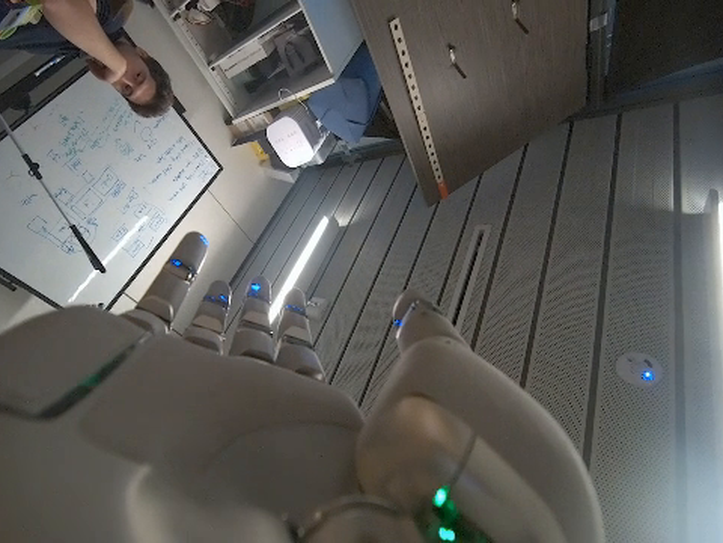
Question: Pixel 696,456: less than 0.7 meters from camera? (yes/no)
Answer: No.

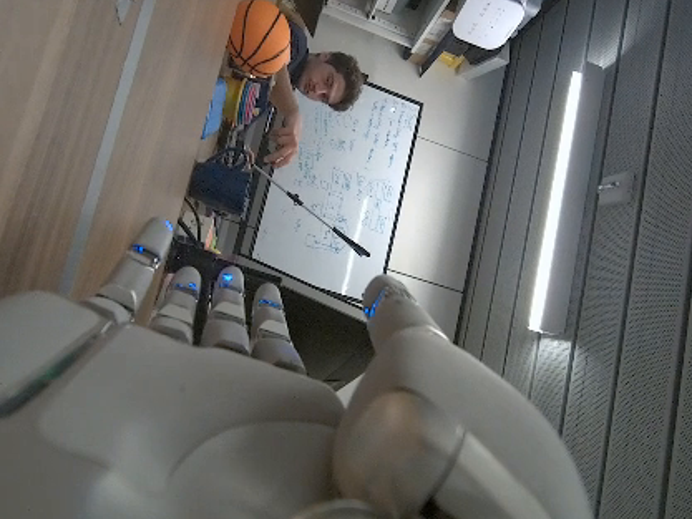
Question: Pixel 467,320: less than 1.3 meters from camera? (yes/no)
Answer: No.

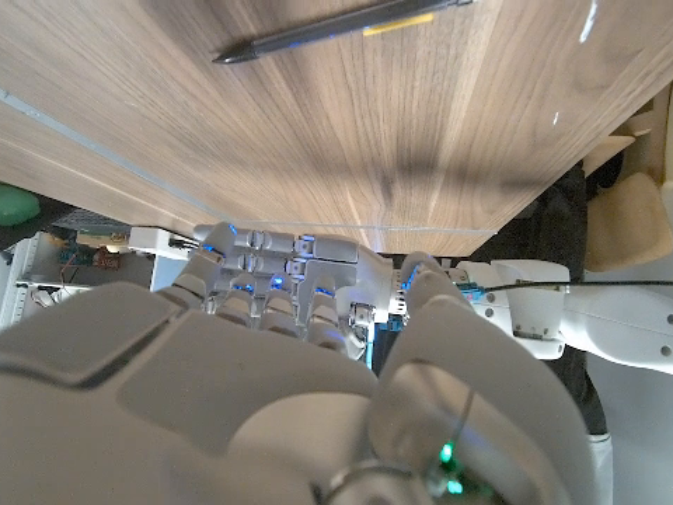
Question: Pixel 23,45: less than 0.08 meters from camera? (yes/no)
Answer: No.

